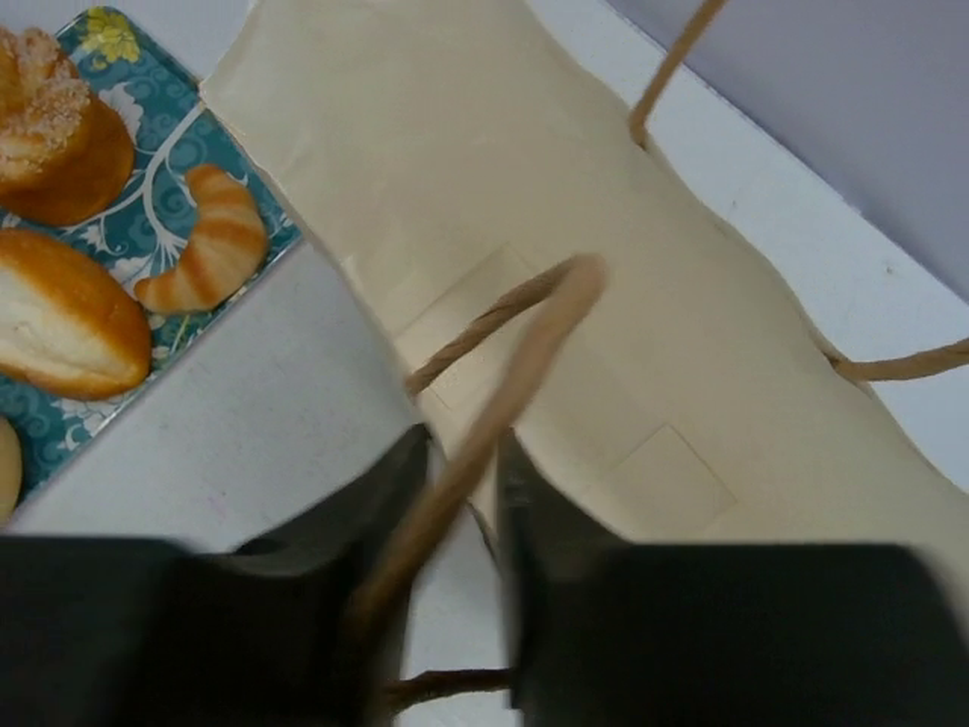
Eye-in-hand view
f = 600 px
The teal tray at pixel (140, 235) sits 0.416m from the gripper's fingertips.
Compared with the jaws, the croissant at pixel (227, 249) is off to the left.
The round pastry at pixel (65, 143) is located 0.397m from the end effector's fingertips.
The approach depth from the fingertips to the croissant at pixel (227, 249) is about 0.245m.
